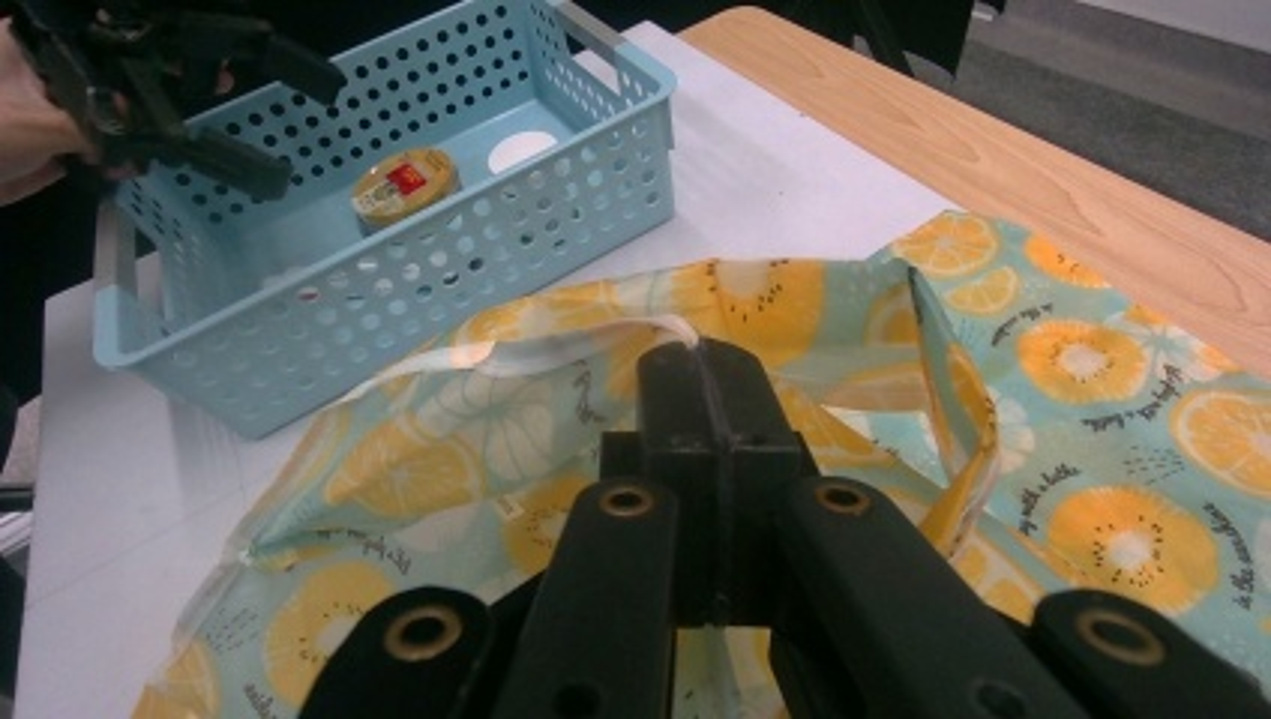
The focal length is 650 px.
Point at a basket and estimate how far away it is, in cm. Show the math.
Pixel: (292, 301)
Endpoints: (94, 349), (644, 54)
Apparent span = √((644 - 94)² + (349 - 54)²) = 624 px
True span ≈ 29.1 cm
Distance = focal length · true span / apparent span = 650 · 29.1 / 624 = 30.3 cm
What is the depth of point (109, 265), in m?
0.321
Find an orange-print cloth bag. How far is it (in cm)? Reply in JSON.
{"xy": [1029, 435], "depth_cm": 25.9}
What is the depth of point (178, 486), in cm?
33.2
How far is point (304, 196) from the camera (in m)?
0.457
